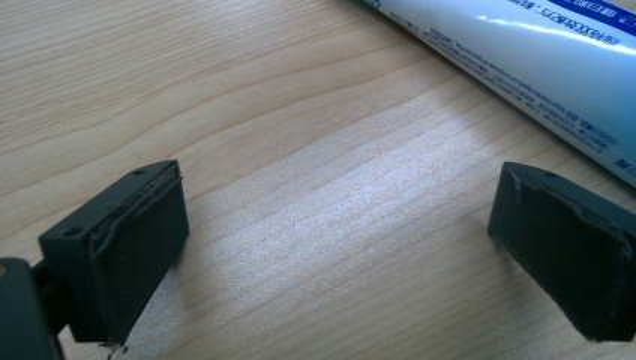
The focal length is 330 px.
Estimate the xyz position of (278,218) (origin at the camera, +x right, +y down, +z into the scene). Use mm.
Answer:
(-12, 12, 100)

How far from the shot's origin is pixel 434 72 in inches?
4.85

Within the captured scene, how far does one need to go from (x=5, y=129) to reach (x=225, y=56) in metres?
0.079

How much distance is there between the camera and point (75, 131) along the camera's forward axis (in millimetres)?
110

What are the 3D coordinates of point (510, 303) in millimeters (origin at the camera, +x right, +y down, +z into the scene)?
(55, 35, 92)

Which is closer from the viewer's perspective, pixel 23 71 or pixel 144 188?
pixel 144 188

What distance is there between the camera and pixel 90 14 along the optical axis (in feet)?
0.432

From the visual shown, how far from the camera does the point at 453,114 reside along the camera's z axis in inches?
4.57

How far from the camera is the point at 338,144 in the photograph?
0.362 feet

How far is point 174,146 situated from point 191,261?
0.040 meters

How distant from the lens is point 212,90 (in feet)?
0.387

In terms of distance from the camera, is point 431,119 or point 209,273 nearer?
point 209,273

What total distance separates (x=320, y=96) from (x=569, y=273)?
8.8cm

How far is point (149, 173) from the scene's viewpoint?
7.7cm

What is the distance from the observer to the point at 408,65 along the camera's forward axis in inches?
4.90

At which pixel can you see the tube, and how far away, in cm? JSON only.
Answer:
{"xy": [527, 51], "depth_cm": 9.9}

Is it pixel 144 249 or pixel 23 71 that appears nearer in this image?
pixel 144 249

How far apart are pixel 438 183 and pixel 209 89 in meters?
0.087
